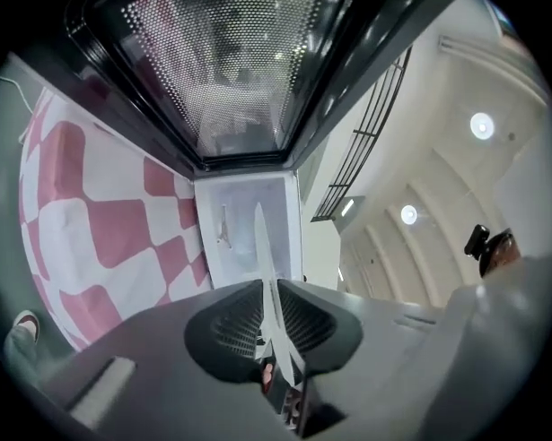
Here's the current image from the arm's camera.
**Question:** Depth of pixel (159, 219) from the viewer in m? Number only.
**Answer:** 0.17

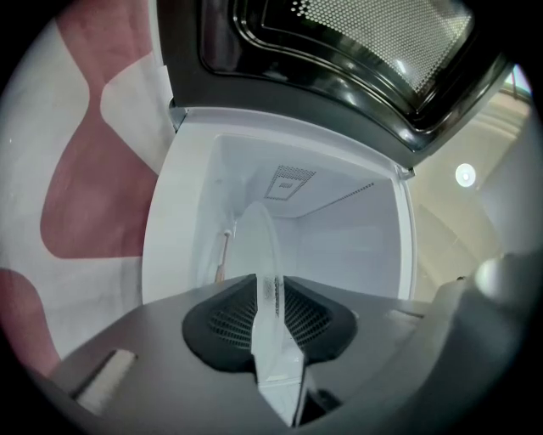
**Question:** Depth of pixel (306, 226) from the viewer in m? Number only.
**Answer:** 0.29

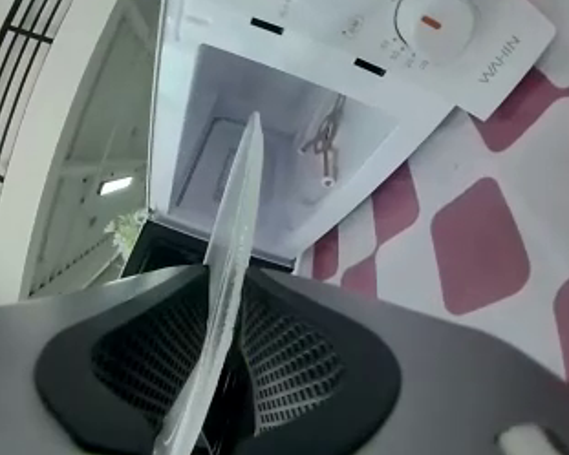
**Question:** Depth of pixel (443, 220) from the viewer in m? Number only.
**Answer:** 0.20

